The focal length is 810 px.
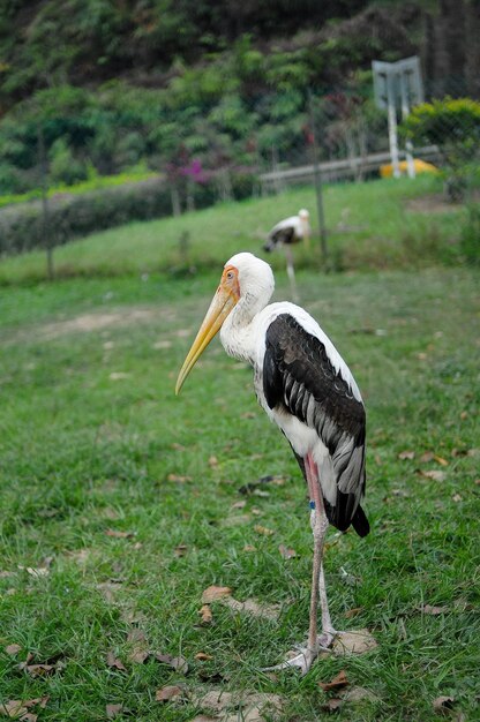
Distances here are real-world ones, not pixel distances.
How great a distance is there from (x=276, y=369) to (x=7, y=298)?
840 centimetres

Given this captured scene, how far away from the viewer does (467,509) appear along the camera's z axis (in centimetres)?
314

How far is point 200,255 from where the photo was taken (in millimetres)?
10430

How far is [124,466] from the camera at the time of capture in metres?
3.96

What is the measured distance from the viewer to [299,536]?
3.14 m

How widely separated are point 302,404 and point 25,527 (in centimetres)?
159

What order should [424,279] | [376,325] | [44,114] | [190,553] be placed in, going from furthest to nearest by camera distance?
[44,114]
[424,279]
[376,325]
[190,553]

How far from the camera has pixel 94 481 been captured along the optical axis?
3836 millimetres

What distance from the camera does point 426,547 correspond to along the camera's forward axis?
2.90 m

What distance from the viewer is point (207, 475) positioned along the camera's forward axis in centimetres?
389

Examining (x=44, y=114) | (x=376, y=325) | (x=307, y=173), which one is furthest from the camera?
(x=44, y=114)

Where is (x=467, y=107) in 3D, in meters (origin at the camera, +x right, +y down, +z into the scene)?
(2.58, -2.87, 9.23)

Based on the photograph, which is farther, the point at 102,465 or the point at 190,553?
the point at 102,465

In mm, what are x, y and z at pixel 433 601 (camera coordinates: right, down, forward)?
(613, 764, 2586)

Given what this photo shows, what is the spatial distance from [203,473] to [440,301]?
3.85 m

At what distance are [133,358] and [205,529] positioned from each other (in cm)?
324

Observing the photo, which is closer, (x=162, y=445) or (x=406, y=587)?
(x=406, y=587)

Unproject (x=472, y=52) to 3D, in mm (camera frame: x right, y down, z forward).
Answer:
(3922, -5206, 13742)

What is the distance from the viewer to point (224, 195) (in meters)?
12.6

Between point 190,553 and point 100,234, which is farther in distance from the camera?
point 100,234

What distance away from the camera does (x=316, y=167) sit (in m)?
9.48

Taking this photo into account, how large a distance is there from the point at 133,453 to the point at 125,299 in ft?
17.8

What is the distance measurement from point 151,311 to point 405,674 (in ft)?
20.9
